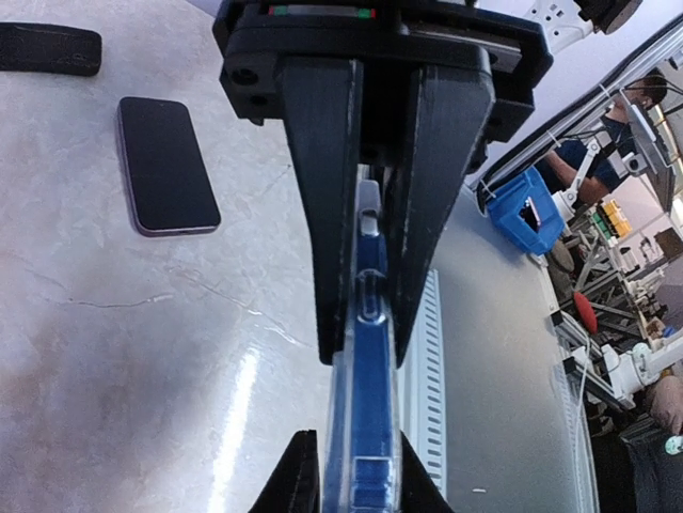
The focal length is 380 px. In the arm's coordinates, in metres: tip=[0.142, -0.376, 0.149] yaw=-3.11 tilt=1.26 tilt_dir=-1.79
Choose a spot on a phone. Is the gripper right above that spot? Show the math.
Phone: at (169, 186)
Going straight down, the gripper lands at: (198, 479)
Gap right in the image ≈ -0.071 m
Gap up in the image ≈ 0.199 m
Image right, in the arm's axes = (cos(yaw), sin(yaw)) = (cos(-3.11), sin(-3.11)) = (-1.000, -0.032)
Image up, in the arm's axes = (-sin(yaw), cos(yaw)) = (0.032, -1.000)
Move = gap right * image right + gap up * image up = -0.071 * (-1.000, -0.032) + 0.199 * (0.032, -1.000) = (0.077, -0.197) m
New position = tip + move = (0.142, -0.376) + (0.077, -0.197) = (0.219, -0.573) m
Distance to move = sqrt(0.077^2 + (-0.197)^2) = 0.212 m
Lined up (within 0.02 m)? 0.212 >= 0.02, so no
